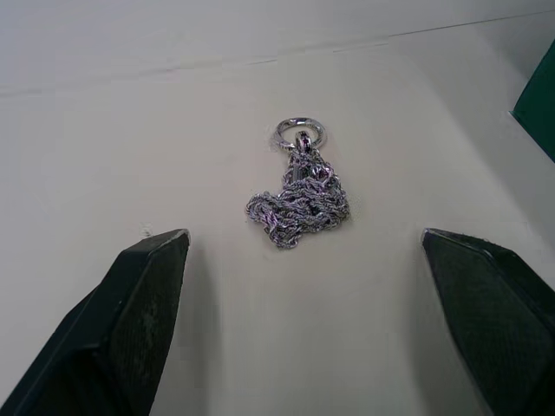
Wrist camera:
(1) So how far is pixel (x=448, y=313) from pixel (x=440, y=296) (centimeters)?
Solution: 1.0 centimeters
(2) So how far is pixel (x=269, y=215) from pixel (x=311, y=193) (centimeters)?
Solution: 1.5 centimeters
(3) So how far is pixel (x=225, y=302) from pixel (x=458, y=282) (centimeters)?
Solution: 6.1 centimeters
